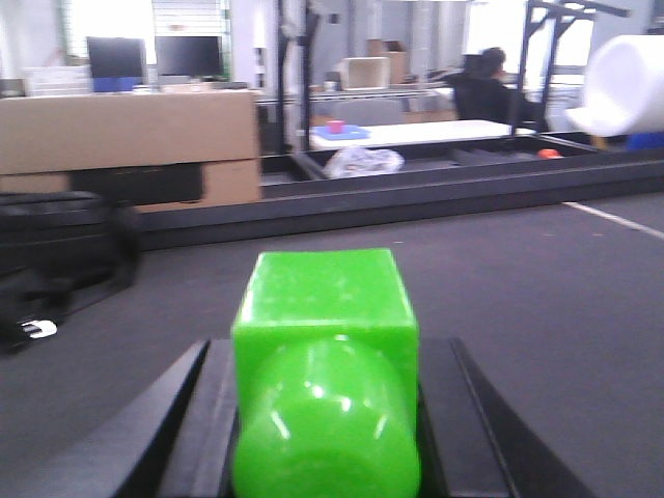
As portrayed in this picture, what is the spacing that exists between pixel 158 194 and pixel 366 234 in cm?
40.2

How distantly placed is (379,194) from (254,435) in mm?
973

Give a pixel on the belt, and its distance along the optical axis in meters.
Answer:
(538,311), 0.722 meters

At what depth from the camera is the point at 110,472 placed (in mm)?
70

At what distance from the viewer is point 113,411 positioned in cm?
53.6

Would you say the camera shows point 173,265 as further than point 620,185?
No

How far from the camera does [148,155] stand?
2.992 ft

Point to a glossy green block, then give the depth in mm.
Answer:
[324,342], 86 mm

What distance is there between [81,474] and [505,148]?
2123 mm

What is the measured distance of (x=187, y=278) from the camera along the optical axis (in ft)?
2.746

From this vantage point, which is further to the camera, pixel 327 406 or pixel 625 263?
pixel 625 263

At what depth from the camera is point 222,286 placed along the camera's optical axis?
806 millimetres

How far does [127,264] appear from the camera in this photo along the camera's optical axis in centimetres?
82.6

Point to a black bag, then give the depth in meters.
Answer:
(61, 248), 0.771 meters

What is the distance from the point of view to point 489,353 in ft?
2.061

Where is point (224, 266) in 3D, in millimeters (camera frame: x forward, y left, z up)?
(881, 166, -70)

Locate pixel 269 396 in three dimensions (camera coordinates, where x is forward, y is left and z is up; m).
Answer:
(0.081, 0.008, -0.027)

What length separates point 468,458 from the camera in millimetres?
78

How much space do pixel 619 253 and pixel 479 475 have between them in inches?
38.55

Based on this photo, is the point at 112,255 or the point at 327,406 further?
the point at 112,255
